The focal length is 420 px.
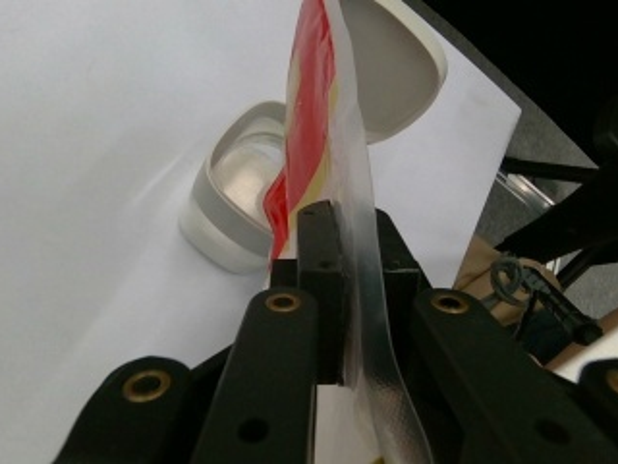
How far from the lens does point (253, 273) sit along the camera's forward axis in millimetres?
309

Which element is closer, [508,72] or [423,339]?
[423,339]

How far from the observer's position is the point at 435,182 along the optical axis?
16.21 inches

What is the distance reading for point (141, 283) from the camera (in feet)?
0.917

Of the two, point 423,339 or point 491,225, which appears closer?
point 423,339

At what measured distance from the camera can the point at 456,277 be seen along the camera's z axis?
0.397m

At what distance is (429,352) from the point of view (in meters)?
0.067

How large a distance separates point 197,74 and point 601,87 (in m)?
1.116

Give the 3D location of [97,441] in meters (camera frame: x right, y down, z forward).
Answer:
(-0.026, 0.025, 0.049)

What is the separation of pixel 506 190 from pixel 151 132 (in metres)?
1.370

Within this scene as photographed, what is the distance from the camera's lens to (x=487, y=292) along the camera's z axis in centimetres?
42.8

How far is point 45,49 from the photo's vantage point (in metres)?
0.293

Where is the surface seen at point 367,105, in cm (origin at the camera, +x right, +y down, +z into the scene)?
(3.1, -6.8, 22.6)

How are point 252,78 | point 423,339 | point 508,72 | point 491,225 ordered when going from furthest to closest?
1. point 491,225
2. point 508,72
3. point 252,78
4. point 423,339

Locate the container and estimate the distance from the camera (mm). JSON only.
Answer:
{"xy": [238, 184], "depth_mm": 245}

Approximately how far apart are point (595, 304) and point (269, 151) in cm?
163.9

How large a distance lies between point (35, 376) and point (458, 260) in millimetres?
347

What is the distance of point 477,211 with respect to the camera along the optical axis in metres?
0.426
